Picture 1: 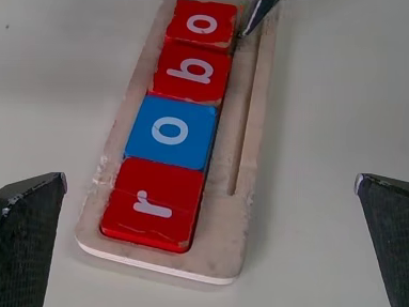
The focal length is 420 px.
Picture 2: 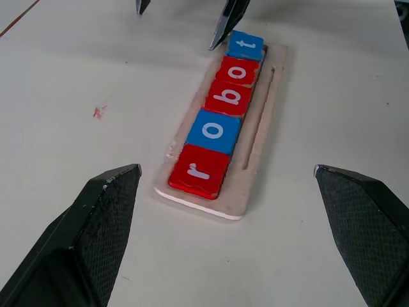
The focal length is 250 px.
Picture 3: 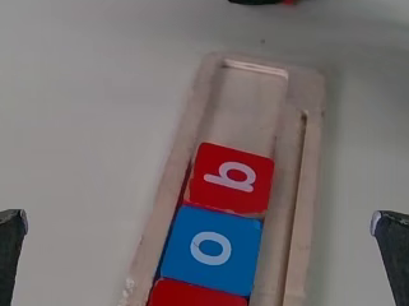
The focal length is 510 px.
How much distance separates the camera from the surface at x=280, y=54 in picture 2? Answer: Estimated at 22.2 cm.
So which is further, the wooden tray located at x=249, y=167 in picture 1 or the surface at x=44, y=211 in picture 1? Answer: The wooden tray located at x=249, y=167 in picture 1 is the more distant one.
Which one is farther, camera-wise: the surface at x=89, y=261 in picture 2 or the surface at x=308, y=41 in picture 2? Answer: The surface at x=308, y=41 in picture 2 is deeper.
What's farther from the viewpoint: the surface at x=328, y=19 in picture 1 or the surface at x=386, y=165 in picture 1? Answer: The surface at x=328, y=19 in picture 1 sits farther back.
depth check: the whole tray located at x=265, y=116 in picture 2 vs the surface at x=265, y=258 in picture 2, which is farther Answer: The whole tray located at x=265, y=116 in picture 2.
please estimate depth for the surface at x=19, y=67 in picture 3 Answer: The camera is 23.1 cm from the surface at x=19, y=67 in picture 3.
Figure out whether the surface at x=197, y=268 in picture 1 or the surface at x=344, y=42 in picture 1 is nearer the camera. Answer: The surface at x=197, y=268 in picture 1 is nearer the lens.
